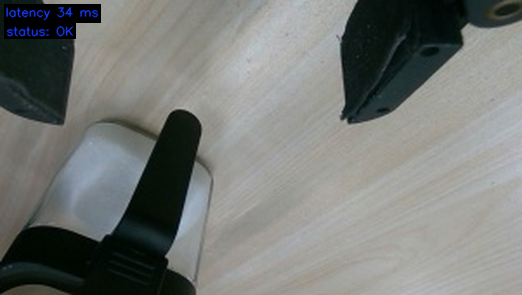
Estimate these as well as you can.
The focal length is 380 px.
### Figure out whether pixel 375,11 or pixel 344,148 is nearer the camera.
pixel 375,11

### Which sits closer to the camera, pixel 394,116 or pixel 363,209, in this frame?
pixel 394,116

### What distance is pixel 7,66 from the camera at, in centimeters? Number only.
7.5

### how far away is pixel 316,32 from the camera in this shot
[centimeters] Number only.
15.2

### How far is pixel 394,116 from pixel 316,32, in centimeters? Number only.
5.8

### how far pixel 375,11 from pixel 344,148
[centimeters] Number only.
12.1

